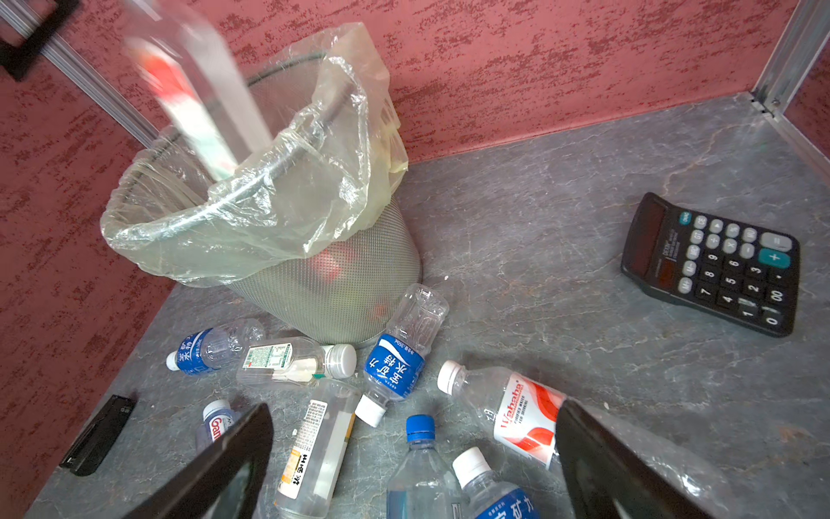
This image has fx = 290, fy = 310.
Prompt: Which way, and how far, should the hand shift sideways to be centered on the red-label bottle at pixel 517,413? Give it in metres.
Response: Roughly 0.099 m right for the red-label bottle at pixel 517,413.

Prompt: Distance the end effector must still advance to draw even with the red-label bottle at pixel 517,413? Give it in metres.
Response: Around 0.111 m to go.

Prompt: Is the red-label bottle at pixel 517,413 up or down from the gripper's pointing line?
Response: In the end effector's frame, pointing straight at the red-label bottle at pixel 517,413 requires the gripper to move down.

